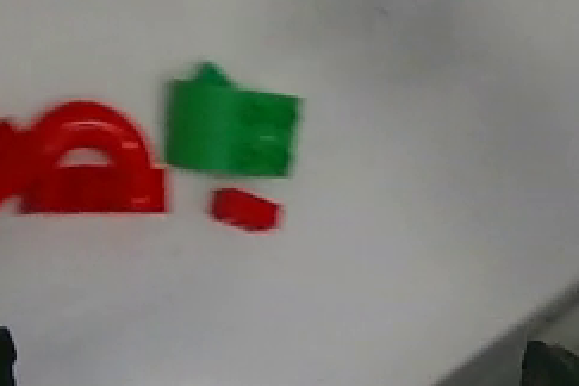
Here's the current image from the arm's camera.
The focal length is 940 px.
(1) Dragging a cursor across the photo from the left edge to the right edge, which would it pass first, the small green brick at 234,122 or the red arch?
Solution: the red arch
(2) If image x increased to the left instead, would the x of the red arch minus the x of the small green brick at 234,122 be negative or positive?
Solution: positive
